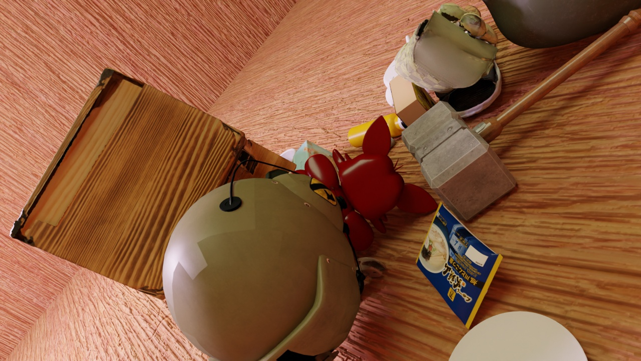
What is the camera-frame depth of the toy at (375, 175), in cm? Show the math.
Edges: (311, 155), (369, 246)
Real size across the view ≈ 16.0 cm
Size in pixels = √((369 − 311)² + (246 − 155)²) = 108 px
Focal length ≈ 460 px
Distance = focal length × real size ÷ size in pixels = 460 × 16.0 ÷ 108 = 68.1 cm
